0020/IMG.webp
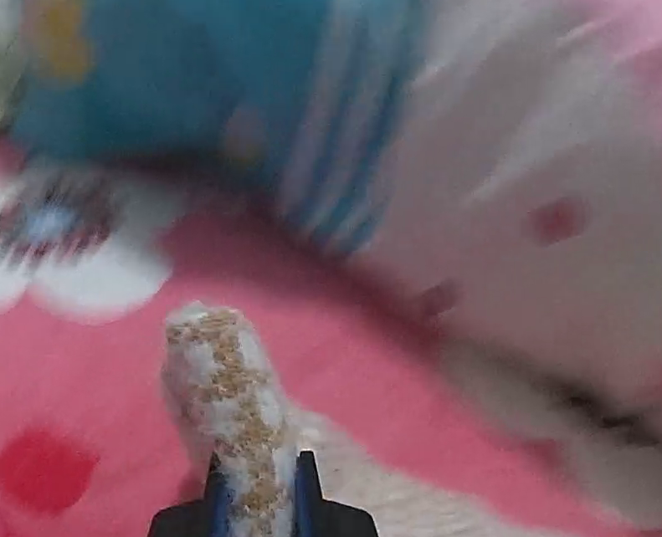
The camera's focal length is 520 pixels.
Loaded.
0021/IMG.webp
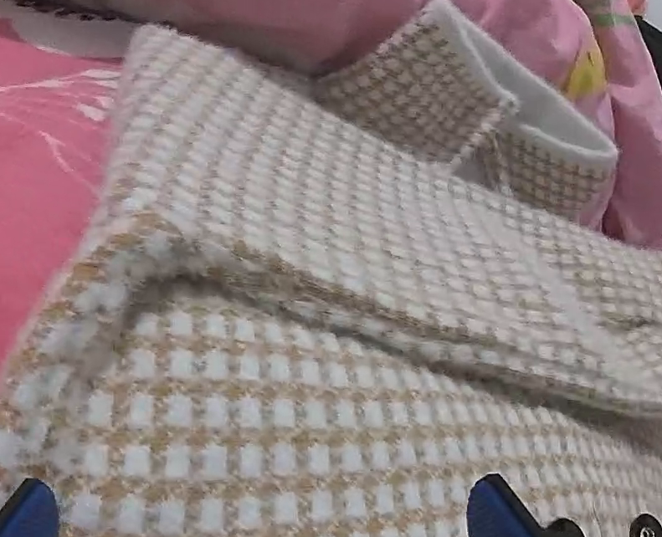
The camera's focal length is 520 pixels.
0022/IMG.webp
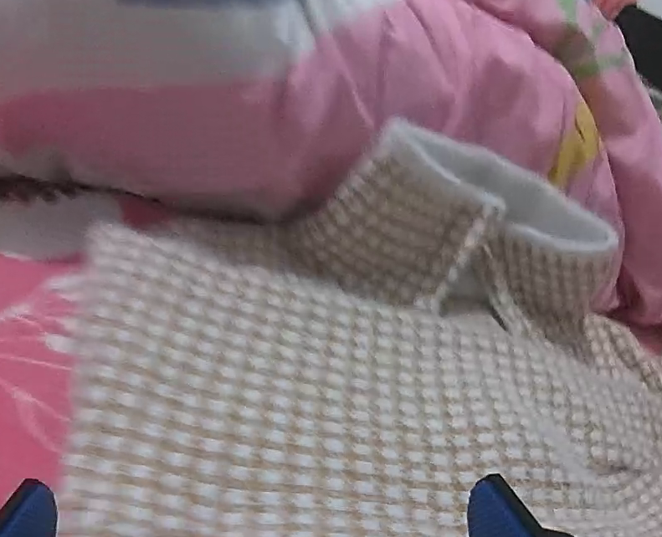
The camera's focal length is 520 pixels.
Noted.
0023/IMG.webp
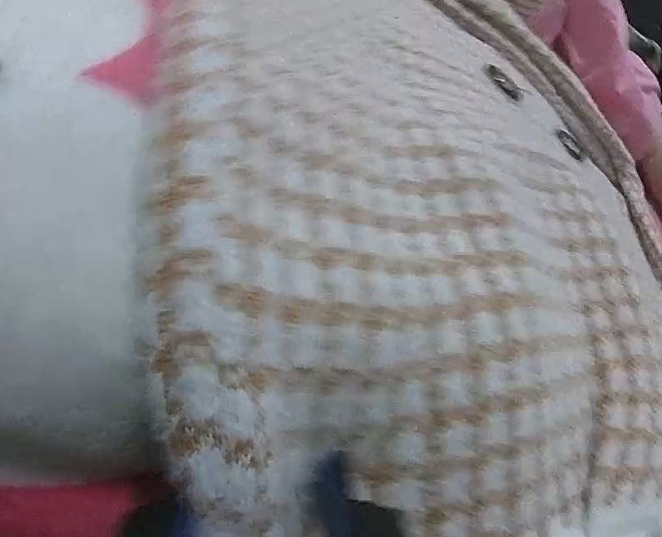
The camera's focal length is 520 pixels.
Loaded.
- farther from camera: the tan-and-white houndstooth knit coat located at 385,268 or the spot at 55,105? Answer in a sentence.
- It would be the tan-and-white houndstooth knit coat located at 385,268.
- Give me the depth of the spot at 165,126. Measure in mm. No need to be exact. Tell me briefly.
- Depth: 107 mm.
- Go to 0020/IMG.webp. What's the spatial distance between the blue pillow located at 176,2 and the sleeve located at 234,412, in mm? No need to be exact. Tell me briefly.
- ~275 mm
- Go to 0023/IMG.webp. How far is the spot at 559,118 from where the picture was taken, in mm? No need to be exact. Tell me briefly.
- 352 mm or so.
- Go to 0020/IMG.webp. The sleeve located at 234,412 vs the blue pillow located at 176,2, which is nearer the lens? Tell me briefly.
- Closer: the sleeve
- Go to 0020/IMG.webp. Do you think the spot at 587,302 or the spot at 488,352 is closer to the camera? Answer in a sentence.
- The spot at 587,302 is the nearer one.
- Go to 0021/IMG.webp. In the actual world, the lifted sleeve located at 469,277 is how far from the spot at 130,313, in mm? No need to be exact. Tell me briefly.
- ~153 mm
